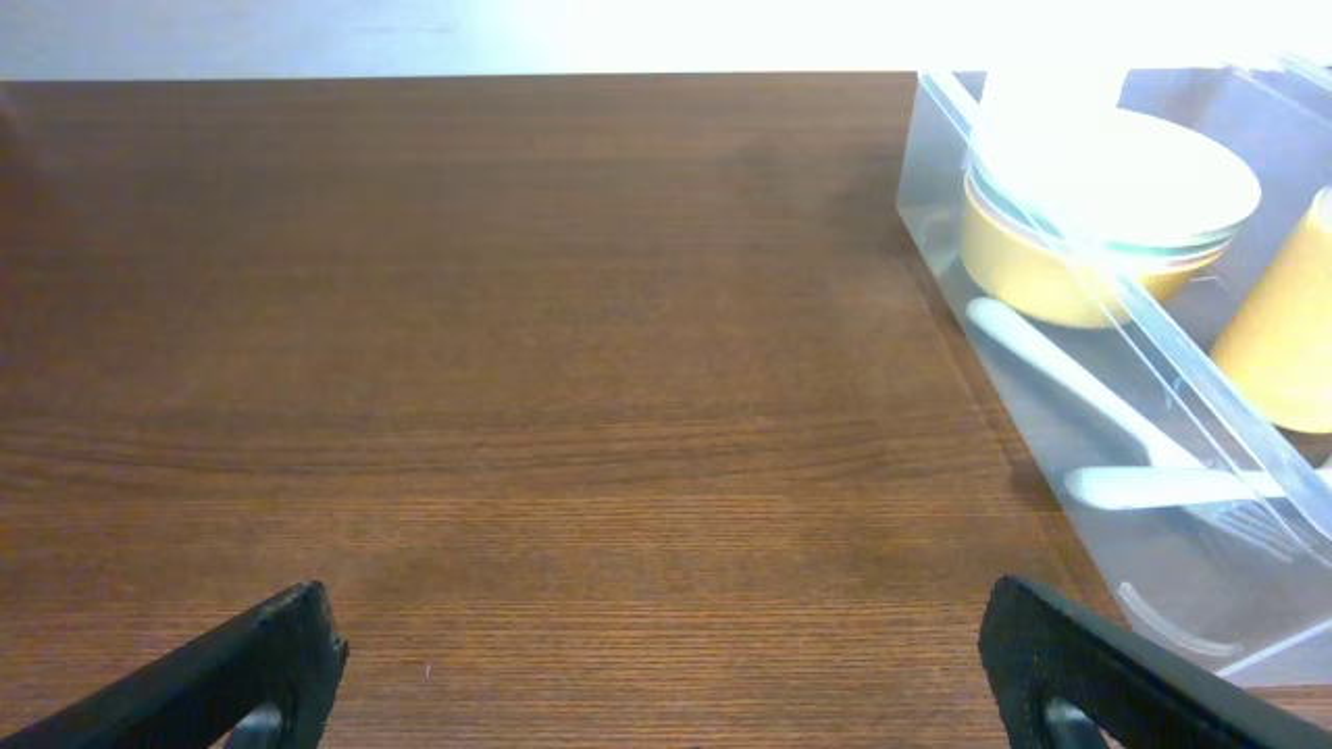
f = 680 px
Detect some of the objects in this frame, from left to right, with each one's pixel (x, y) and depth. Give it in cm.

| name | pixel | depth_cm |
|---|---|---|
| yellow bowl | [1004, 256] | 28.6 |
| clear plastic bin | [1241, 591] | 19.2 |
| white plastic fork | [1253, 523] | 18.1 |
| yellow cup | [1276, 348] | 27.7 |

